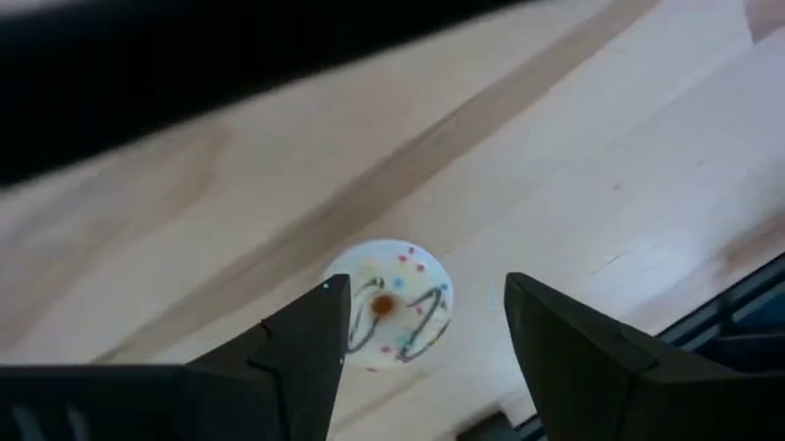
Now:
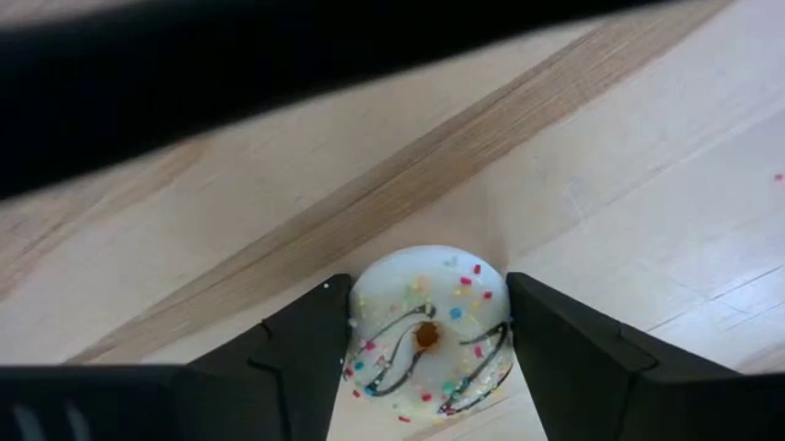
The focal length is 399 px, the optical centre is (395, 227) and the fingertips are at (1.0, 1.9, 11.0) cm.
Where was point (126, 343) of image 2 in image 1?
[141, 343]
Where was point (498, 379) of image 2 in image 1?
[438, 331]
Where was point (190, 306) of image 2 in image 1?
[197, 307]
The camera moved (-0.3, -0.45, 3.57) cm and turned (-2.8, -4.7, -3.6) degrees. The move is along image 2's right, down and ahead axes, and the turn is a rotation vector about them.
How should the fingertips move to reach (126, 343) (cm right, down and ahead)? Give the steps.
Same point in image 1: (141, 343)
Lens distortion: small
Corrected for the turn = (141, 343) rotated by (2.8, 4.7, 3.6) degrees = (182, 303)
Parallax in x = 182 - 126 = 56 px
Pixels from centre = 182 - 395 = -213 px
Depth = (focal length * move right - pixels from centre * move ahead) / parallax = (399 * (-0.3) - (-213) * 3.57) / 56 = (-119.7 - (-760.41)) / 56 = 640.71 / 56 = 11.4 cm
Right of the camera = (x - centre x) * depth / focal length = (126 - 395) * 11.4 / 399 = -7.7 cm
Down from the camera = (y - centre y) * depth / focal length = (343 - 227) * 11.4 / 399 = 3.3 cm
From the fingertips = (right, down, depth) - fingertips = (-7.7, 3.3, 11.4) - (1.0, 1.9, 11.0) = (-8.7, 1.4, 0.4) cm
Between the fingers? no
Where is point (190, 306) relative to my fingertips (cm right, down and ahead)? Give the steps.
Same point in image 1: (197, 307)
Lens distortion: small
Corrected for the turn = (197, 307) rotated by (2.8, 4.7, 3.6) degrees = (234, 273)
Parallax in x = 234 - 190 = 44 px
Pixels from centre = 234 - 395 = -161 px
Depth = (focal length * move right - pixels from centre * move ahead) / parallax = (399 * (-0.3) - (-161) * 3.57) / 44 = (-119.7 - (-574.77)) / 44 = 455.07 / 44 = 10.3 cm
Right of the camera = (x - centre x) * depth / focal length = (190 - 395) * 10.3 / 399 = -5.3 cm
Down from the camera = (y - centre y) * depth / focal length = (306 - 227) * 10.3 / 399 = 2.0 cm
From the fingertips = (right, down, depth) - fingertips = (-5.3, 2.0, 10.3) - (1.0, 1.9, 11.0) = (-6.3, 0.1, -0.7) cm
Between the fingers? no
